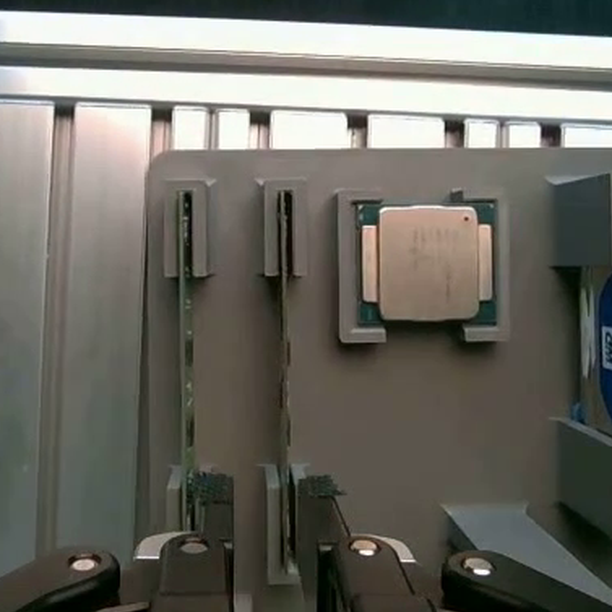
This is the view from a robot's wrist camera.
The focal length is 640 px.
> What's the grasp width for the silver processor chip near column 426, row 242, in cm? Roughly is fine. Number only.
4
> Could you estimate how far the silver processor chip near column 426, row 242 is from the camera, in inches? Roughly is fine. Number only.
9
